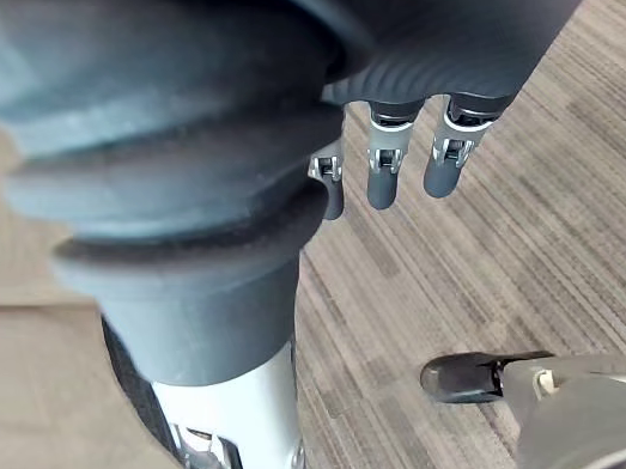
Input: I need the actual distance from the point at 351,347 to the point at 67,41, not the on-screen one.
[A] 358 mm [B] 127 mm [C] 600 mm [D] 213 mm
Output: [C] 600 mm
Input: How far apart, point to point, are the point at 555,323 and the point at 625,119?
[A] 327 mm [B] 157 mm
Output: [A] 327 mm
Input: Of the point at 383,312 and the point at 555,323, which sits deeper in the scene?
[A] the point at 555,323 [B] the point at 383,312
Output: [B] the point at 383,312
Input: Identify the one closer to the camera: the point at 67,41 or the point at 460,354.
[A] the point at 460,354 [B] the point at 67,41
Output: [B] the point at 67,41
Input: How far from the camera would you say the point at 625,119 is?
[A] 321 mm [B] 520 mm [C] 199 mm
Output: [B] 520 mm
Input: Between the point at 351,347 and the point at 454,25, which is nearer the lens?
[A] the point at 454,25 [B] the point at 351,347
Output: [A] the point at 454,25
